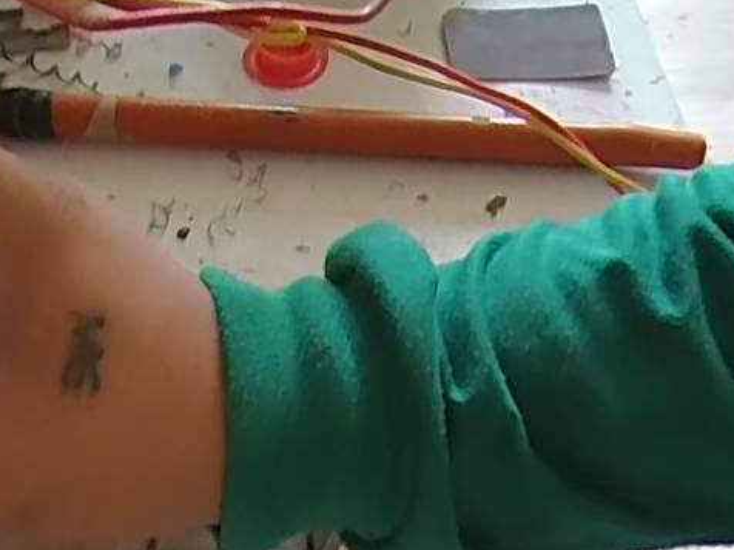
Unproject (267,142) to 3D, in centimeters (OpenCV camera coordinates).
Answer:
(-4.6, -6.2, 41.1)

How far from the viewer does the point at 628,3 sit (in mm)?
509

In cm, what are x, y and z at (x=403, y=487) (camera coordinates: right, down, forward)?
(0.8, 5.0, 20.8)

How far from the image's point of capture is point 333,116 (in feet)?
1.343

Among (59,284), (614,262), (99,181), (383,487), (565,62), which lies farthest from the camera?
(565,62)

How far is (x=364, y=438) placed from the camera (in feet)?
0.665

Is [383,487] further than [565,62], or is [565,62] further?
[565,62]

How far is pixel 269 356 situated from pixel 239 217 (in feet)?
0.680

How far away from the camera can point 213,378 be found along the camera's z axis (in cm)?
19.1

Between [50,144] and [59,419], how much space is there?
0.891 feet

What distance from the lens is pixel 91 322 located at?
0.592 feet

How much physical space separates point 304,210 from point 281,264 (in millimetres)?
30

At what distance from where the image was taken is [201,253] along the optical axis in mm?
385

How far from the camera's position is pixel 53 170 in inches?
15.80

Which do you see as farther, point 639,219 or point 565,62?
point 565,62

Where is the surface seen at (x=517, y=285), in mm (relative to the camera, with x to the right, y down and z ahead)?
(38, 3, 226)

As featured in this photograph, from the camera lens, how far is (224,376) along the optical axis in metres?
0.192

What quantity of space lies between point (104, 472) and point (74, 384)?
1.9cm

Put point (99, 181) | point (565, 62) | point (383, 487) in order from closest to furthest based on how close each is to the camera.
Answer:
point (383, 487) < point (99, 181) < point (565, 62)

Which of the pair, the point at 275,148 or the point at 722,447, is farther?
the point at 275,148

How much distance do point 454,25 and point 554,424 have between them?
12.11 inches

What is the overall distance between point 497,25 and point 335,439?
13.35 inches

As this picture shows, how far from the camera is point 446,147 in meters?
0.412
